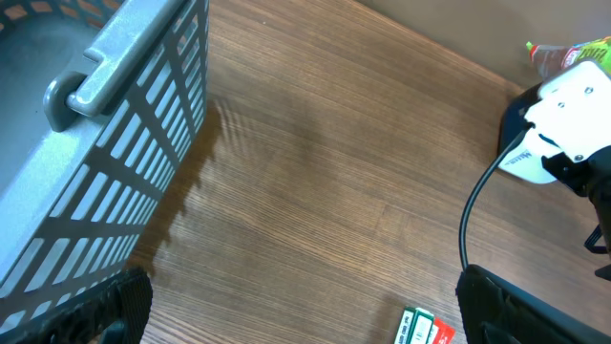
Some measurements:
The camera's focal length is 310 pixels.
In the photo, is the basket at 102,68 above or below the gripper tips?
above
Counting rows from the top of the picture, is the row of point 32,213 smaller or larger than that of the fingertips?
smaller
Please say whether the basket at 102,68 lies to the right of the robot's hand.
no
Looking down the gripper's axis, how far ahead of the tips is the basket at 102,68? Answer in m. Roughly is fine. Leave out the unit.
0.04
